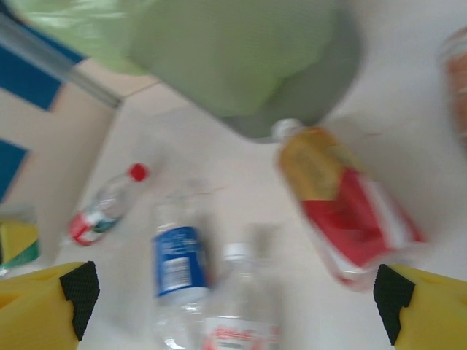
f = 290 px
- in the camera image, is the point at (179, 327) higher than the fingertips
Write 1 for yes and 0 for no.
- 0
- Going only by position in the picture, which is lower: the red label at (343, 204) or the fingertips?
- the fingertips
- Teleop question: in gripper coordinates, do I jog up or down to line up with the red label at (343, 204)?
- down
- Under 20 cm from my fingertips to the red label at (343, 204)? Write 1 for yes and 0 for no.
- 1
